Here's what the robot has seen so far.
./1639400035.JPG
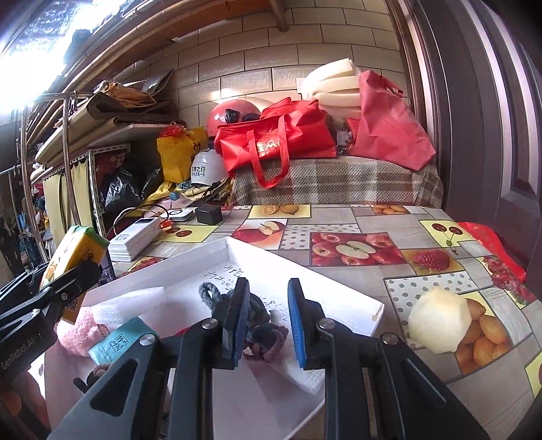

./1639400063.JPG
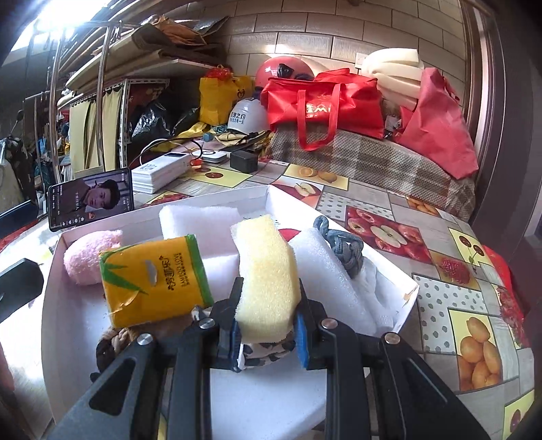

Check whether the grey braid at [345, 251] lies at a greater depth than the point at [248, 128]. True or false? False
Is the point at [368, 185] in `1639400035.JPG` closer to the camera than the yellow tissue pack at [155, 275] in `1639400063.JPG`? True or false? False
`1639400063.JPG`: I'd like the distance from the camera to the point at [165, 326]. Approx. 4.6 inches
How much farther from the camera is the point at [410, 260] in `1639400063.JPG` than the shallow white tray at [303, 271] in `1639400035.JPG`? 1.4 inches
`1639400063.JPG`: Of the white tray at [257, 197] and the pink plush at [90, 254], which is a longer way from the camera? The white tray
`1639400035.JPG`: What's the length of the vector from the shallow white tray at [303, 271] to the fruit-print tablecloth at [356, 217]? Approx. 11.9 inches
